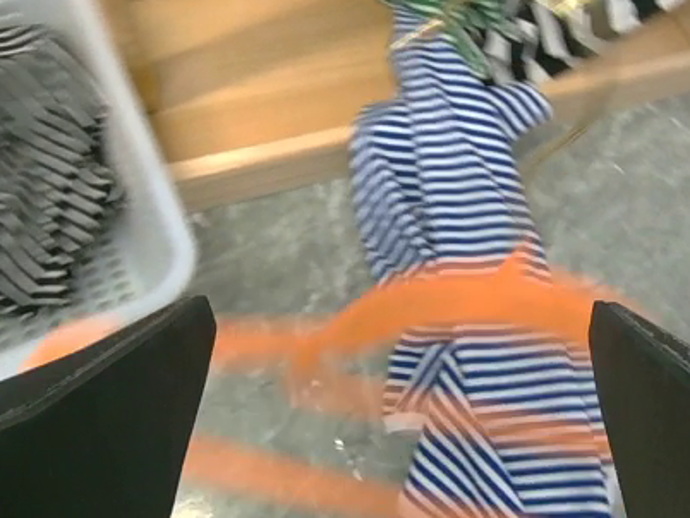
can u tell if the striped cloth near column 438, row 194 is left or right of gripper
Right, no doubt.

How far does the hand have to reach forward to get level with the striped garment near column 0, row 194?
Around 204mm forward.

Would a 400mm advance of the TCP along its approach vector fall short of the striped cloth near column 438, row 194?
No

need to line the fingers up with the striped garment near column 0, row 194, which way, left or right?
Looks like left.

